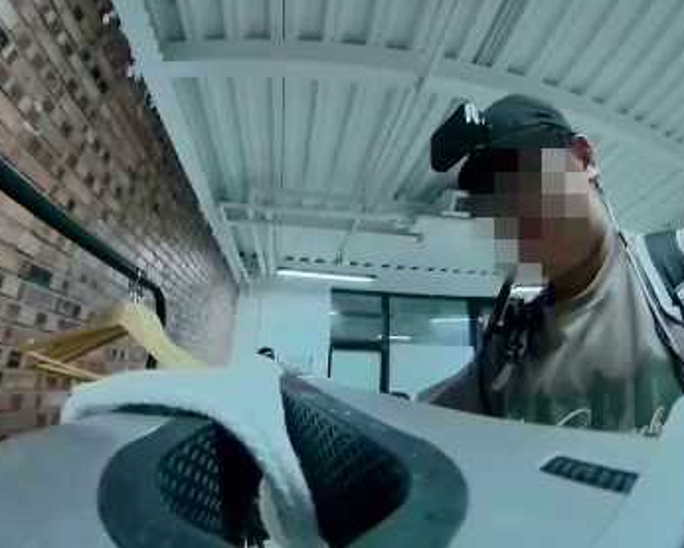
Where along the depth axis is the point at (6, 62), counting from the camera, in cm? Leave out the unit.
29.2

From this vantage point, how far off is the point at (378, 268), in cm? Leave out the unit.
482.9

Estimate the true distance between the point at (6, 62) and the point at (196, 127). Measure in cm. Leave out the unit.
168.2

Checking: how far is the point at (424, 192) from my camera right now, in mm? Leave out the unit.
2797

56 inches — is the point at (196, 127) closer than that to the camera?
no

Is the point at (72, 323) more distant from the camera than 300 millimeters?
yes

